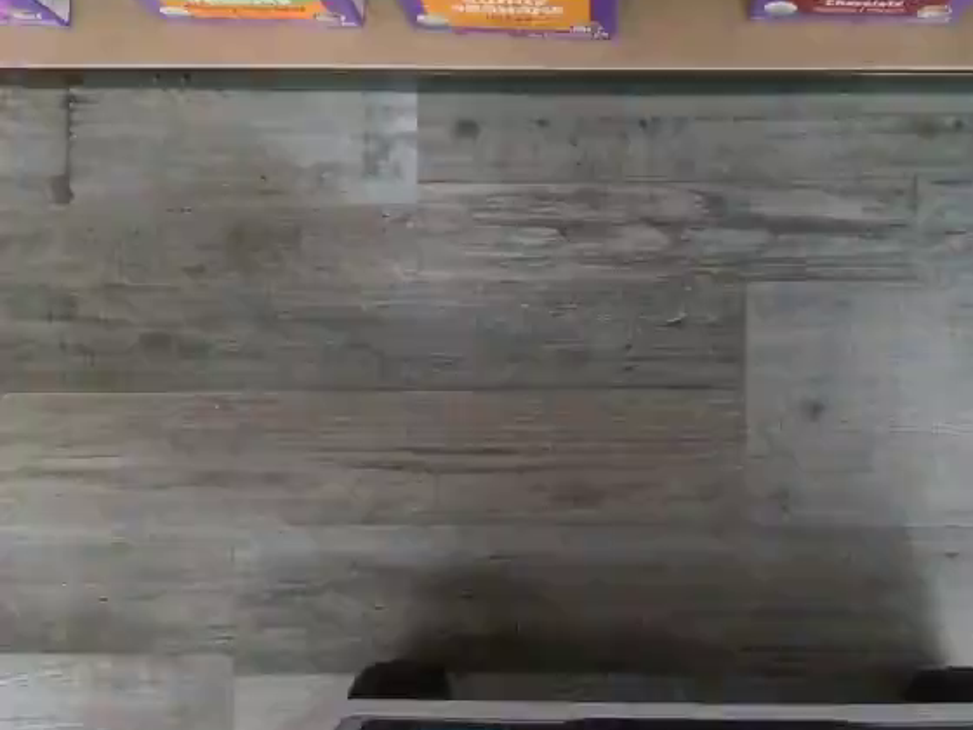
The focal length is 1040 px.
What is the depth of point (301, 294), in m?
0.798
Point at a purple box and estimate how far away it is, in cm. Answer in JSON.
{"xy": [546, 7], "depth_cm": 65.8}
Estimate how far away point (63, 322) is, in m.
0.803
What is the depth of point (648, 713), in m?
0.529
